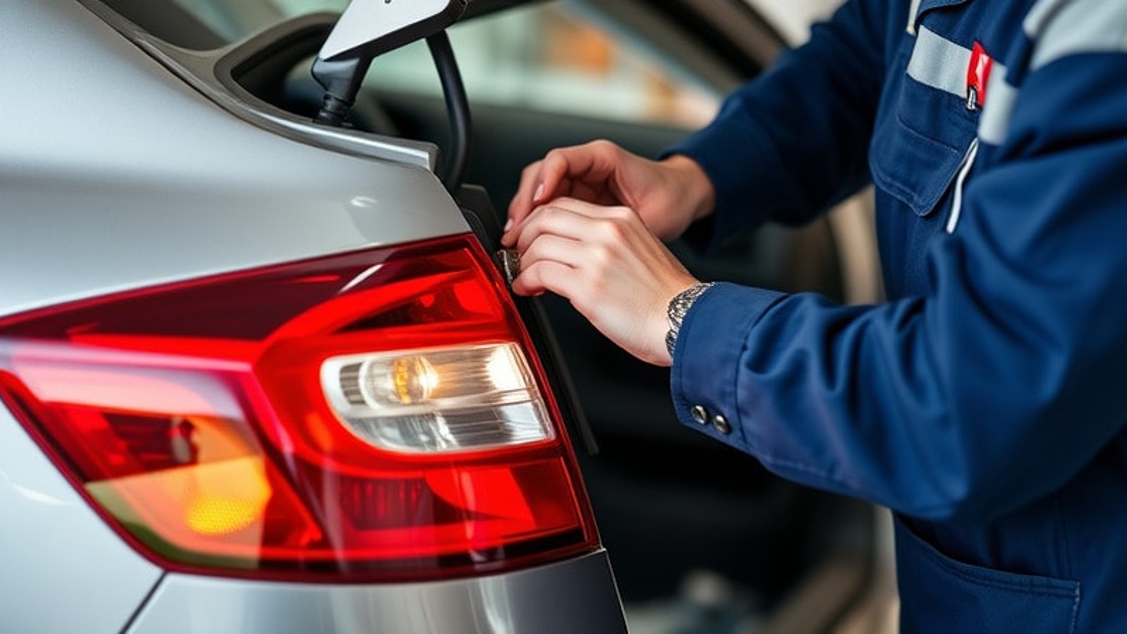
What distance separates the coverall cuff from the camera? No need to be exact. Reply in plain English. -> Looks like 1.5 metres.
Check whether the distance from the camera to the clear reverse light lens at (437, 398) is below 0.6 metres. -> Nope
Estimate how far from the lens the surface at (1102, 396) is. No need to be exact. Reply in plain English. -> I'd estimate 1.4 metres.
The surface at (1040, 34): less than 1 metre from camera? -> Nope
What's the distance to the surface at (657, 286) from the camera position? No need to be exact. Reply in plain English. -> 1.5 metres from the camera.
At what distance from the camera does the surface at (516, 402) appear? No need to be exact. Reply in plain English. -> It's 1.5 metres away.
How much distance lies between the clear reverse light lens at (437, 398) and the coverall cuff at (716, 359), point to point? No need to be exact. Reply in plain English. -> Just about 0.2 metres.
